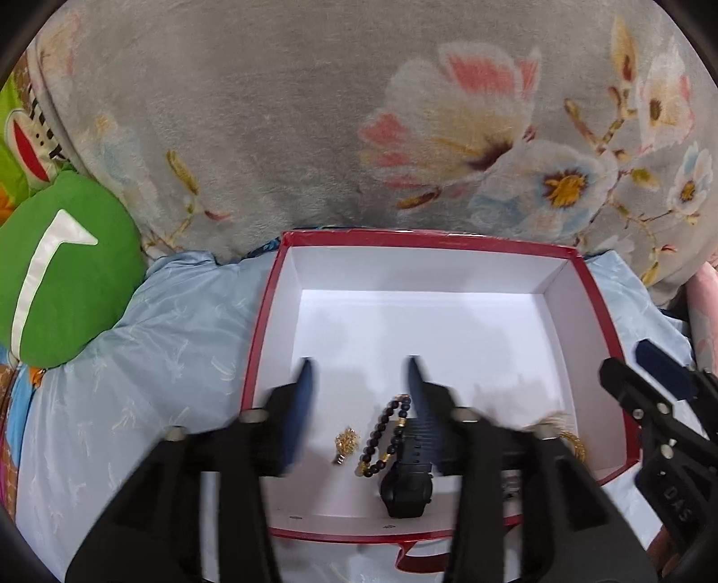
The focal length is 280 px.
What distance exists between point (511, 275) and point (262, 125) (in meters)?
0.317

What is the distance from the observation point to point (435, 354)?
27.2 cm

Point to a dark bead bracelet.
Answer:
[386,437]

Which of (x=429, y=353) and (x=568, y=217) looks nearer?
(x=429, y=353)

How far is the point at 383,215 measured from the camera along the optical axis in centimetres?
33.6

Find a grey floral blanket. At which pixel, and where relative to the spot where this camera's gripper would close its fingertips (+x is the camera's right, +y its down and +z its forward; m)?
(314,112), offset (-0.042, -0.204, 0.090)

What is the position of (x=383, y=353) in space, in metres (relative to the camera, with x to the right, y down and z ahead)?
(0.025, 0.063, 0.274)

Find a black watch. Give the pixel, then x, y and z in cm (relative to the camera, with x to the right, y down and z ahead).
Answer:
[406,480], at (3.6, 14.3, 17.1)

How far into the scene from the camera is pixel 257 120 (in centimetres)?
22.5

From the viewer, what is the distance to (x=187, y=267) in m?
0.373

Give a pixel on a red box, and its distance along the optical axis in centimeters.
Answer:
(431,240), 25.3 centimeters

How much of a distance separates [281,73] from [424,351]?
305mm

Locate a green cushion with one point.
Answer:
(63, 269)

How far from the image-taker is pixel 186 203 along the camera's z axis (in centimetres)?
30.7

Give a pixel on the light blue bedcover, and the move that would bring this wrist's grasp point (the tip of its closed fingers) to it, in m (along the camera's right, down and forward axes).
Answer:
(135, 381), offset (-0.278, 0.078, 0.115)

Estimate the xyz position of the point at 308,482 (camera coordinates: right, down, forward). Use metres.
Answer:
(-0.044, 0.168, 0.198)

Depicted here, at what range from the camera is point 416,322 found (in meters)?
0.294

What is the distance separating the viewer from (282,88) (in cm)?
19.6

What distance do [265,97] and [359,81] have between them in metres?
0.089

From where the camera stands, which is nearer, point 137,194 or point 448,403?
point 448,403

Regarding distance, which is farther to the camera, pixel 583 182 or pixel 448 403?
pixel 583 182

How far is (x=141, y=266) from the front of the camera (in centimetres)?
36.4

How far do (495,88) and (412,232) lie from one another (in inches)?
6.60
